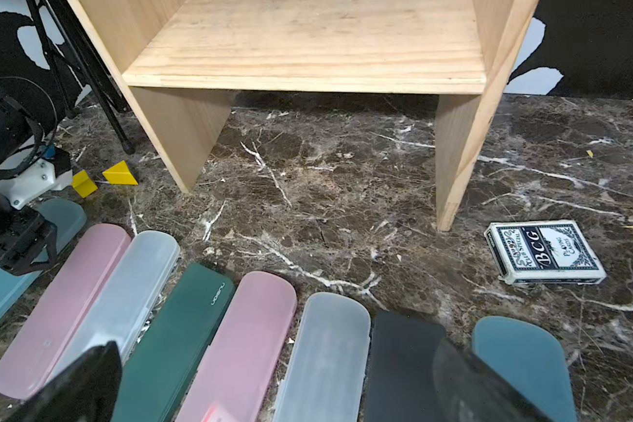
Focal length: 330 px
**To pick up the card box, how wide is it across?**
7.0 centimeters

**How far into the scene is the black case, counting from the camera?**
31.2 centimeters

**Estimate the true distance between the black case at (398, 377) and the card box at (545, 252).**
21.4 centimeters

